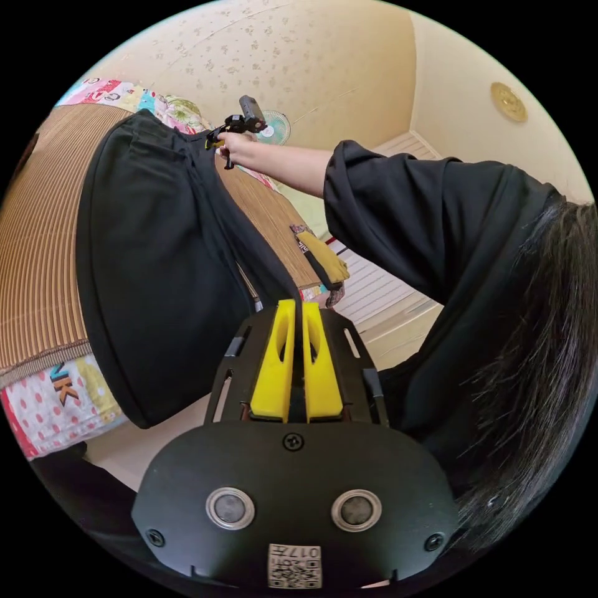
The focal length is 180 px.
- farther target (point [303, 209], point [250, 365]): point [303, 209]
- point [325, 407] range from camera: 6.2 centimetres
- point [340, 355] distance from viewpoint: 8.3 centimetres
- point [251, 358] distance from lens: 7.9 centimetres
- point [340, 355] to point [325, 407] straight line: 2.8 centimetres
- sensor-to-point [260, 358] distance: 8.0 centimetres
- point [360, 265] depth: 202.2 centimetres
